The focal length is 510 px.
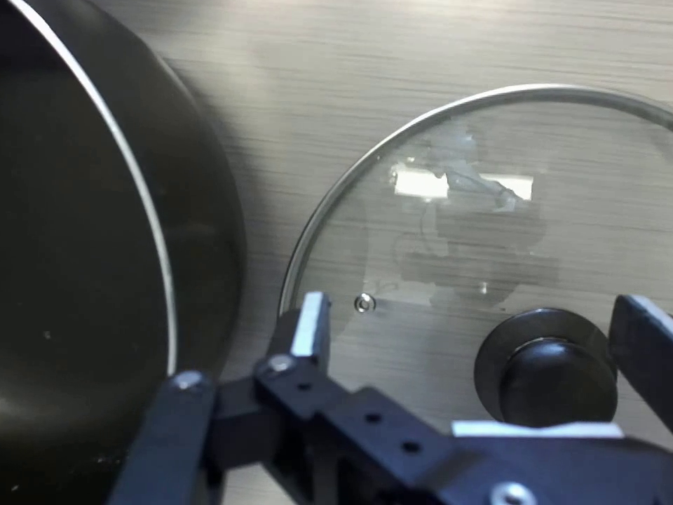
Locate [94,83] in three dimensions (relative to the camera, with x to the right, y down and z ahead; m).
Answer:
(-0.069, -0.048, 0.153)

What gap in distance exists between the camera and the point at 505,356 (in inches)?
8.02

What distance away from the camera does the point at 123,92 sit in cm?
16.4

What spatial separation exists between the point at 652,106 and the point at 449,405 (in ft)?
0.567

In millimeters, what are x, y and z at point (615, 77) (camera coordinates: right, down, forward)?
(122, -77, 218)

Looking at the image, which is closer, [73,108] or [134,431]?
[73,108]

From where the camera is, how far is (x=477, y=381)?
0.720 ft

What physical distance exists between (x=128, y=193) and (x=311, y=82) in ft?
0.357

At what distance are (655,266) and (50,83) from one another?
30.4 cm

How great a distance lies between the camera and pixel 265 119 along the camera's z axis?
0.811ft

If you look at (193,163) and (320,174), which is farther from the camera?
(320,174)

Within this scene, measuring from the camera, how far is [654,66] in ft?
0.702

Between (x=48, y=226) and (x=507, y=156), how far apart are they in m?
0.235

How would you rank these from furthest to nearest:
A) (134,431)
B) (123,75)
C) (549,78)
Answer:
(134,431)
(549,78)
(123,75)

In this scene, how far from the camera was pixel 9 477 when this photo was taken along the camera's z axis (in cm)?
28.1

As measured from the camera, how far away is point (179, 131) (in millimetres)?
189

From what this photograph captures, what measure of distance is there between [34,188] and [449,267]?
215 millimetres

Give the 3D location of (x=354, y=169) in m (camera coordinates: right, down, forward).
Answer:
(0.009, -0.039, 0.242)

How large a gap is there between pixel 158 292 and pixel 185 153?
11.4 cm

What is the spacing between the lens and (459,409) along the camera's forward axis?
0.267m

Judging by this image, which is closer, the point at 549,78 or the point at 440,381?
the point at 549,78

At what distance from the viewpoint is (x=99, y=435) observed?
293 millimetres

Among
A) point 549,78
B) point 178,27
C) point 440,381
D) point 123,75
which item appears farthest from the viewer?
point 440,381
